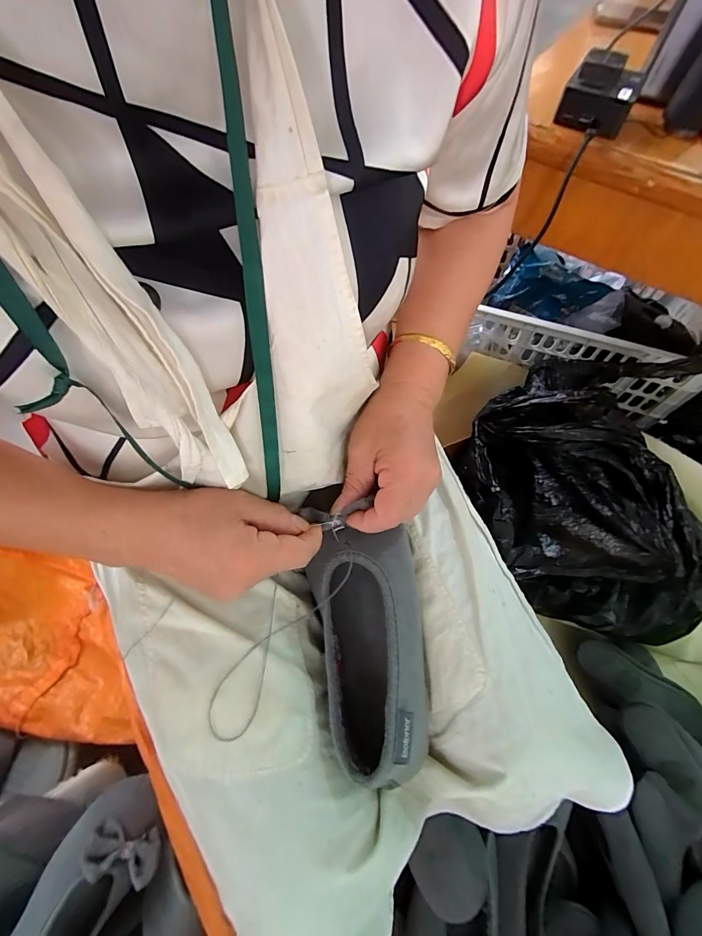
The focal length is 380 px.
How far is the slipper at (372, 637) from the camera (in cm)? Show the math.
Edge pixels: (334, 485), (383, 789)
Real size parallel to the image plane ≈ 24.9 cm
Size in pixels = √((383 − 334)² + (789 − 485)²) = 308 px
Distance from the camera = focal length × real size ÷ size in pixels = 380 × 24.9 ÷ 308 = 30.7 cm
